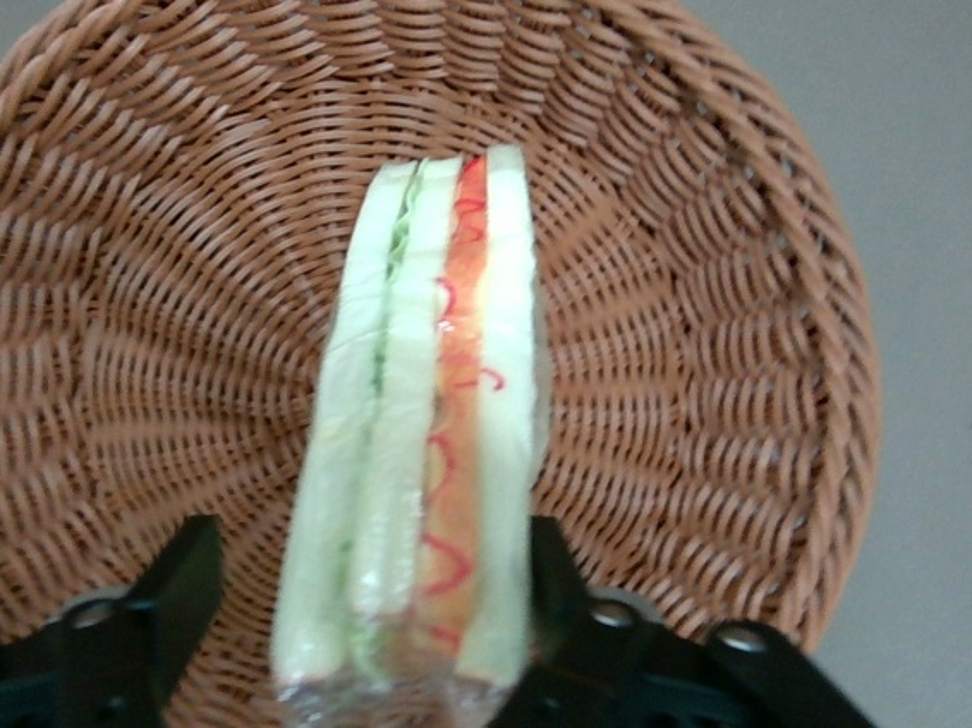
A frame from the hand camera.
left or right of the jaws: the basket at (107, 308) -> left
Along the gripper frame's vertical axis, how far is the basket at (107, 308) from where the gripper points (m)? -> up by 0.045 metres
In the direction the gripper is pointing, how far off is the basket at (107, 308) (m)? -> about 0.083 metres
